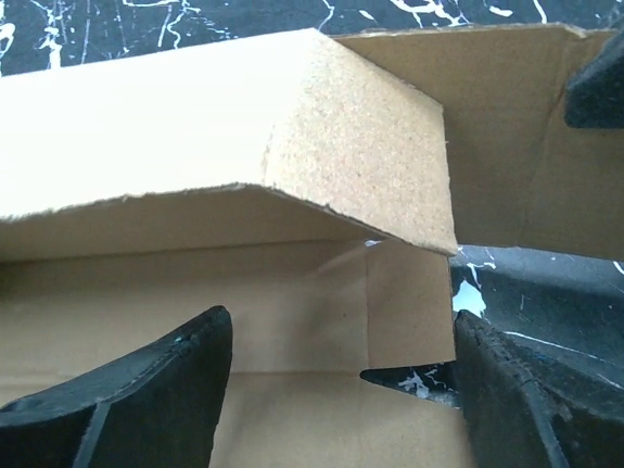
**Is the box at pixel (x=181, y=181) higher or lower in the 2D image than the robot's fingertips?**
higher

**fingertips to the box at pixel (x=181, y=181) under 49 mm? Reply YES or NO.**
NO

